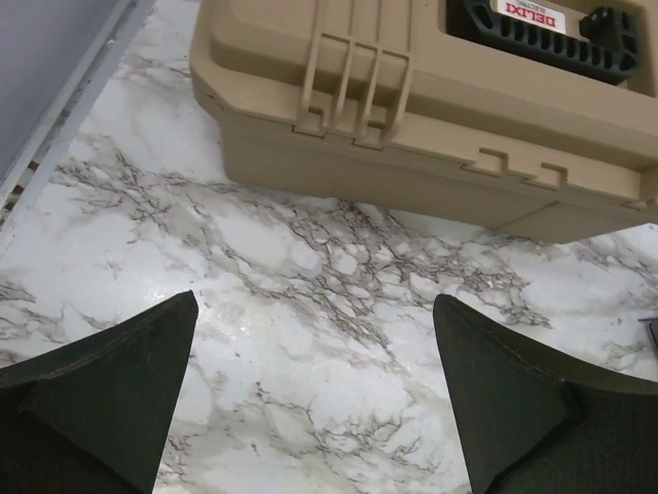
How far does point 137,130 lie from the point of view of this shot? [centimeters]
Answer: 40.0cm
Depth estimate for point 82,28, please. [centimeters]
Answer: 42.7cm
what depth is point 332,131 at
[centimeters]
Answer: 24.5cm
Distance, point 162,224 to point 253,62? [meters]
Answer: 0.219m
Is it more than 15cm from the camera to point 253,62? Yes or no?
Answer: yes
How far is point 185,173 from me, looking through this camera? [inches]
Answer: 15.8in
